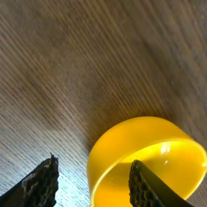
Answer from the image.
[request] Is the yellow scoop at (155,143) inside 2 cm of the manipulator's finger tips?
[reply] No.
